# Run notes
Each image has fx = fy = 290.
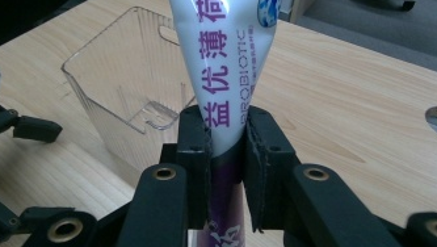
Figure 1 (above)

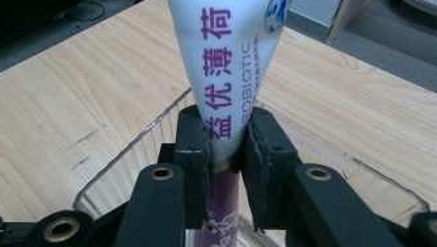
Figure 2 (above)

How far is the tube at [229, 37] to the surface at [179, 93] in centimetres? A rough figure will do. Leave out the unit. 23
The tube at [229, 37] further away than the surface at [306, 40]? No.
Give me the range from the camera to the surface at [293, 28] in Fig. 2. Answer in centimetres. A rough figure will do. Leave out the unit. 145
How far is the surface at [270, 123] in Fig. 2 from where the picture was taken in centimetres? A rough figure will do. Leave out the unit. 9
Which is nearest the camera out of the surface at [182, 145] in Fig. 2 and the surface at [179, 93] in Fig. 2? surface at [182, 145] in Fig. 2
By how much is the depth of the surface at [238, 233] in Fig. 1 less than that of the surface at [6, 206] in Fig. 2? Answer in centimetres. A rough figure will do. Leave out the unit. 11
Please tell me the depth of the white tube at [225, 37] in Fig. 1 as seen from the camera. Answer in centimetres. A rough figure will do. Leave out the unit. 8
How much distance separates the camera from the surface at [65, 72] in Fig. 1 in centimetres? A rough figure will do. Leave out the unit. 21
